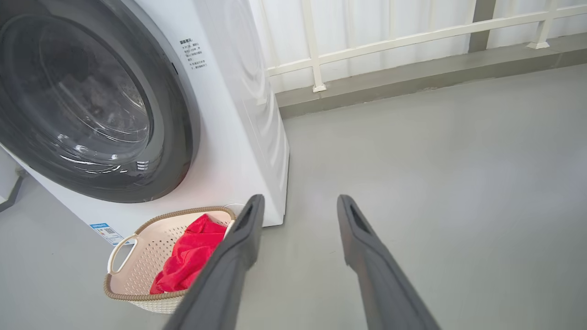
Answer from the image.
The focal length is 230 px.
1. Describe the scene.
A white front-loading washing machine stands on a smooth grey floor, with a basket holding red fabric beside it. A white railing runs along a low ledge in the background. Two dark gripper fingers reach in from the bottom of the view.
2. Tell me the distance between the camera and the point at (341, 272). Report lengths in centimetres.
52.6
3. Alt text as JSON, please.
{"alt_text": "Gripper fingers over a grey floor near a white front-loading washer and a basket of red fabric, with a white railing behind."}
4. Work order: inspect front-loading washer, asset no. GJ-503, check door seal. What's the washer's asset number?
GJ-503
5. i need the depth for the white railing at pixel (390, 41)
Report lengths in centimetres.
114.6
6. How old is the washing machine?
The photo can't show its age.
